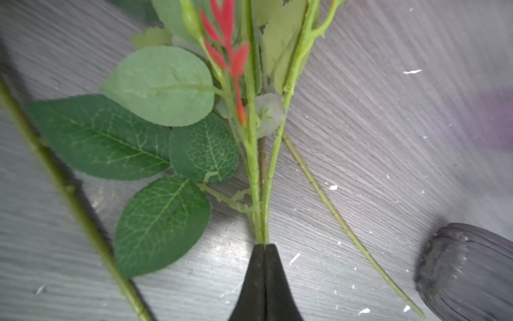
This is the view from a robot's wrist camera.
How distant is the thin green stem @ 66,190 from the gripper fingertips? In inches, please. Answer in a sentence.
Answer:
The thin green stem @ 66,190 is 3.7 inches away.
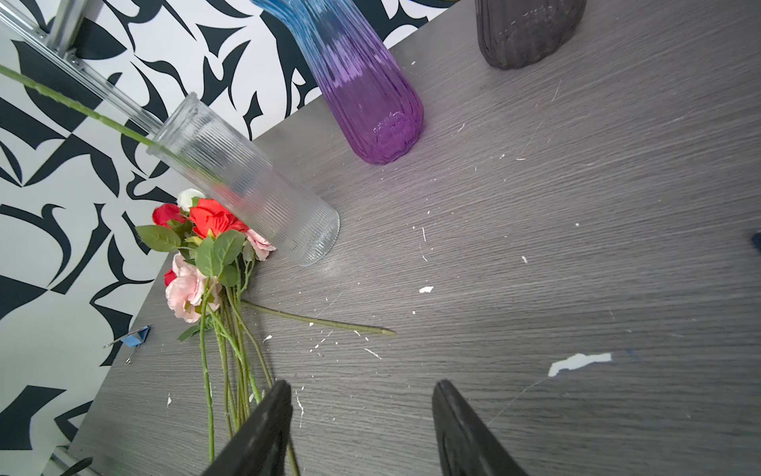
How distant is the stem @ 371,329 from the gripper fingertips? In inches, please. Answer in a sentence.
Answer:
The stem @ 371,329 is 6.5 inches away.
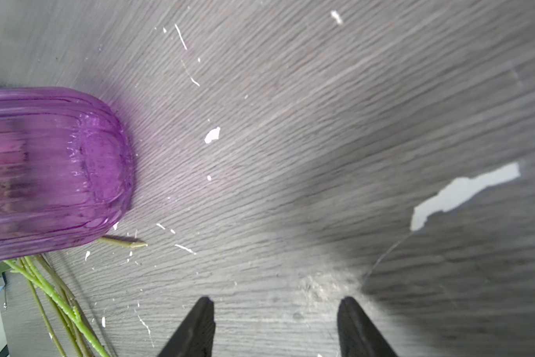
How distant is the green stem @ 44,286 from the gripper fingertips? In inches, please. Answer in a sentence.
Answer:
The green stem @ 44,286 is 12.2 inches away.
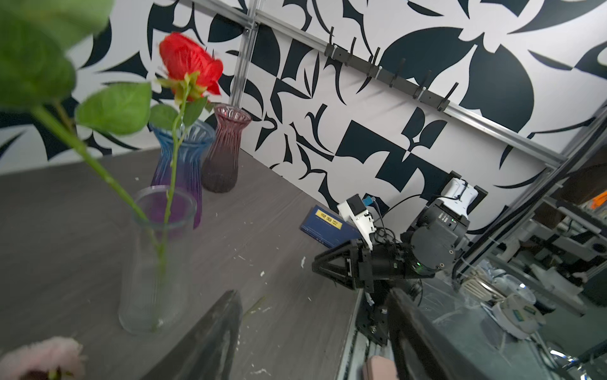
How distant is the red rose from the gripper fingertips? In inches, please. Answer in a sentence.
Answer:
The red rose is 12.4 inches away.
